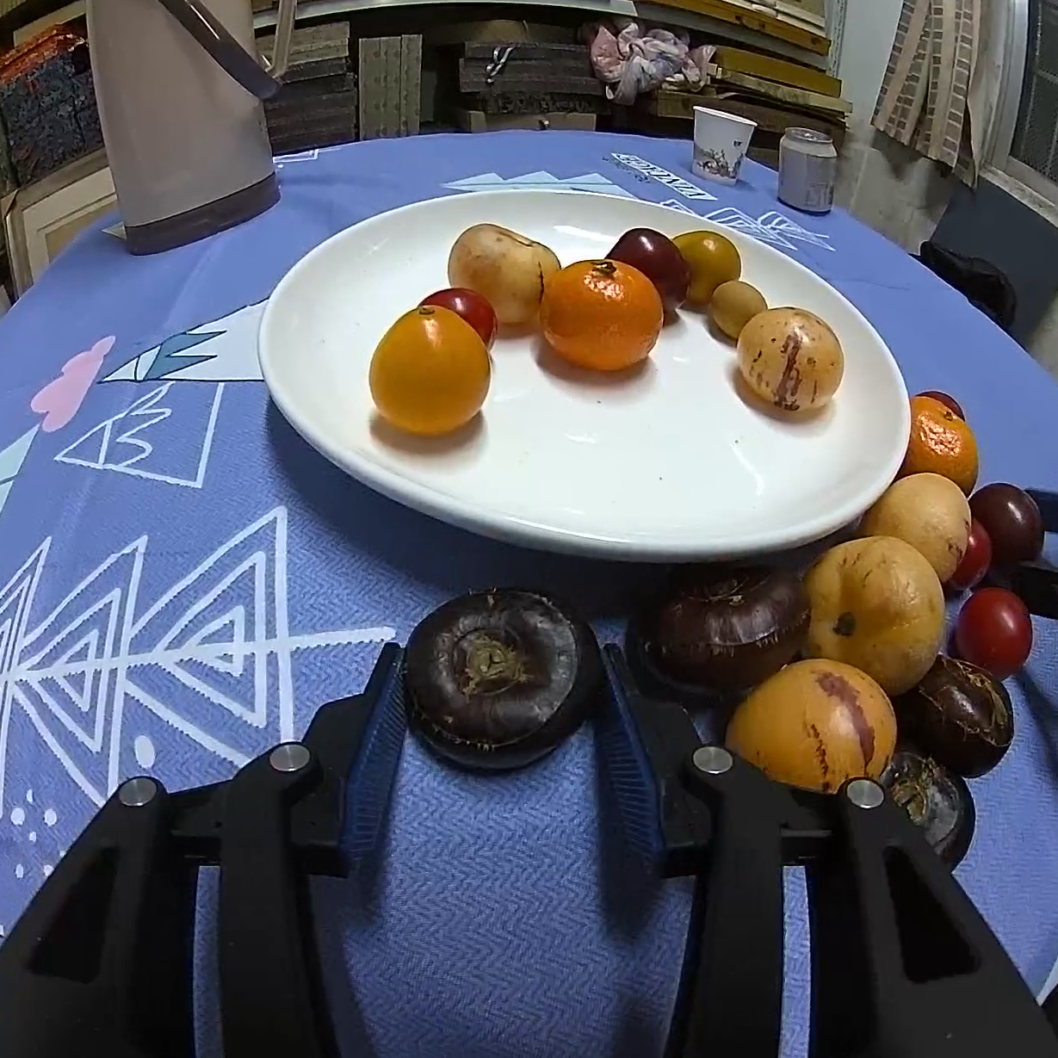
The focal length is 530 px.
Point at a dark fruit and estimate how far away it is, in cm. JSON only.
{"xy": [503, 671], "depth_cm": 10.6}
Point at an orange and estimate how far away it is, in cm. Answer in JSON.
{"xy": [598, 310], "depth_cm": 16.9}
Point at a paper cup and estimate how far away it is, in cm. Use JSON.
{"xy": [718, 134], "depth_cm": 41.7}
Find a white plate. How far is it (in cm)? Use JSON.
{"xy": [661, 461], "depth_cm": 16.6}
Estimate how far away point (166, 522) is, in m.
0.155
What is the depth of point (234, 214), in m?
0.354
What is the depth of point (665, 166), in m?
0.482
